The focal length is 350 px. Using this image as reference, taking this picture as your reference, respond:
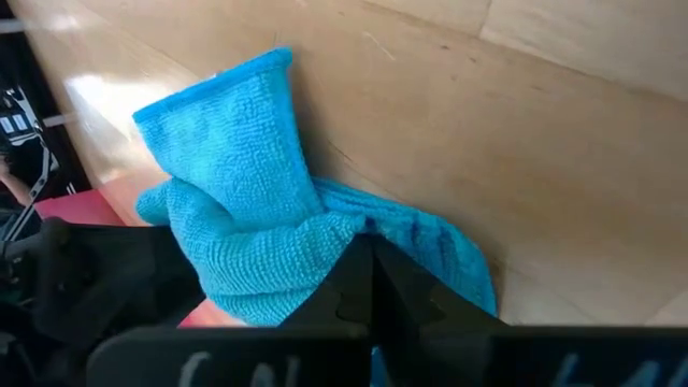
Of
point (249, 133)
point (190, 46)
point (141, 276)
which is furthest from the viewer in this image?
point (141, 276)

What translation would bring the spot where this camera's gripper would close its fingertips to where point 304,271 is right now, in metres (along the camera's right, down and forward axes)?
(-0.022, 0.006, 0.003)

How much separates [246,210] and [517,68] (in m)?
0.10

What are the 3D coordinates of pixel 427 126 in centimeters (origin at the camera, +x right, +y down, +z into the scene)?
(2.1, -1.6, 8.5)

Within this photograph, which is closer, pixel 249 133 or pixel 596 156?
pixel 596 156

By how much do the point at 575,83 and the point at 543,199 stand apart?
0.02 metres

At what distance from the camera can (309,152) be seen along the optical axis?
12.2cm

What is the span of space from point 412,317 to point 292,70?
0.267ft

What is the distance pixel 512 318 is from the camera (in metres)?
0.09

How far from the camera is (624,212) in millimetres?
64

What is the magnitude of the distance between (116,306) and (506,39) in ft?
0.70

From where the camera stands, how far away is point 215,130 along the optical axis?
0.399 feet

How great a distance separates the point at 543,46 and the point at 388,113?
38 mm

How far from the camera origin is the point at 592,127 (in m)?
0.06

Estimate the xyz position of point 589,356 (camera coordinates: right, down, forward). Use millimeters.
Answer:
(26, 17, 36)

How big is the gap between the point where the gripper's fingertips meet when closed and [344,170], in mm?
28

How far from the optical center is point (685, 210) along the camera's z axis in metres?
0.06

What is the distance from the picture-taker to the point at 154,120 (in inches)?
5.25

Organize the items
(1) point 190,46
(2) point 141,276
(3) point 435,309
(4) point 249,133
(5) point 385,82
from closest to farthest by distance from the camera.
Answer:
(3) point 435,309 < (5) point 385,82 < (4) point 249,133 < (1) point 190,46 < (2) point 141,276

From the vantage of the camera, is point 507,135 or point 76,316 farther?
point 76,316

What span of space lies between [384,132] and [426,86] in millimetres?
18

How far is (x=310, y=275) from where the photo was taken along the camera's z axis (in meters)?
0.11

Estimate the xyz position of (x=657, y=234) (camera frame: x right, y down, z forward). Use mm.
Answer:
(56, 7, 62)

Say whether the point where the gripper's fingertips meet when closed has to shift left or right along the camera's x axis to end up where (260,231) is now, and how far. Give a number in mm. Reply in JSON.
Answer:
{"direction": "left", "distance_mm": 39}

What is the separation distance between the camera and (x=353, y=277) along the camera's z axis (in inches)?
2.89

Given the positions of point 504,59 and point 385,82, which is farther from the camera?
point 385,82

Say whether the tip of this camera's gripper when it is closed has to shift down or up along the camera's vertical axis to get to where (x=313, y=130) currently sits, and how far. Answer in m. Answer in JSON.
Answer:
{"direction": "up", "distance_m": 0.039}
